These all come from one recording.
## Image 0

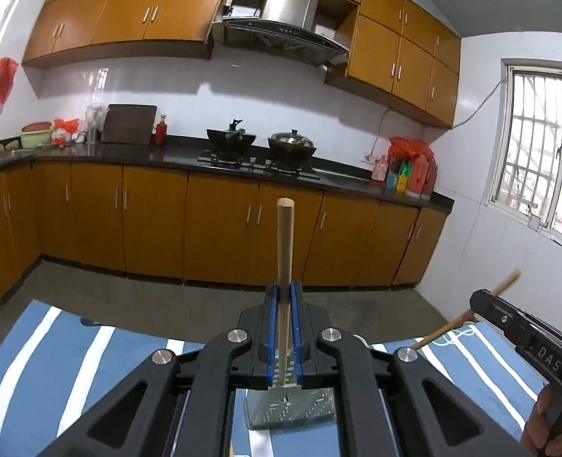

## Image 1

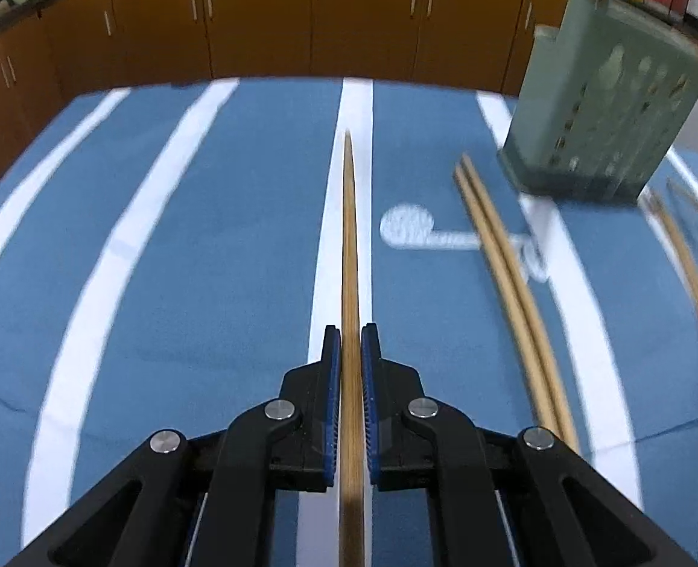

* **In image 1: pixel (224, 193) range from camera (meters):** 0.2
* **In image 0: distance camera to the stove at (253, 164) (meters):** 1.4
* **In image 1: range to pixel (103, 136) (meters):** 0.3
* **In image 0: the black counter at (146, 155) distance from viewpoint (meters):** 1.2
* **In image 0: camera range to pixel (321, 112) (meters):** 1.7
